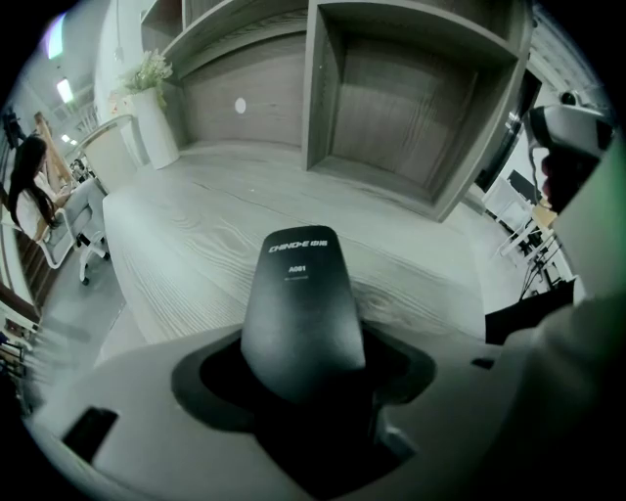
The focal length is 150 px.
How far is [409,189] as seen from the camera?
25.1 centimetres

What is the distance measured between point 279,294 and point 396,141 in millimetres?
357

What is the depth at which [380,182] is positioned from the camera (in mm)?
252

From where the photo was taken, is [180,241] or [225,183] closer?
[180,241]

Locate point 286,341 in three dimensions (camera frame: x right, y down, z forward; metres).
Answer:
(-0.016, 0.056, 0.081)

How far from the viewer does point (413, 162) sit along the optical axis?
257mm

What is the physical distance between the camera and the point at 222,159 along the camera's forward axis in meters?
0.289

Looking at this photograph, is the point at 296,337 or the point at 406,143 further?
the point at 406,143

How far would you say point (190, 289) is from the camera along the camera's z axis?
4.62 inches

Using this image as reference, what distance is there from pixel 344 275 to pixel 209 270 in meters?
0.129

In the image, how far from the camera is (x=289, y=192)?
0.211m

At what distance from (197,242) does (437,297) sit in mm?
277

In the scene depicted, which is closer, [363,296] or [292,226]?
[363,296]

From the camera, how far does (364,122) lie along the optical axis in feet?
0.801

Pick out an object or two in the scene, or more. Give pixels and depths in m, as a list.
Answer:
- grey wood-grain table (195, 246): 0.146 m
- telephone (300, 314): 0.089 m

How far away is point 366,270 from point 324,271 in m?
0.061

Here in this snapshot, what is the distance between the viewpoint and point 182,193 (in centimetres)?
20.9

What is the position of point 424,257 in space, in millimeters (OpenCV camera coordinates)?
(136, 9, 155)
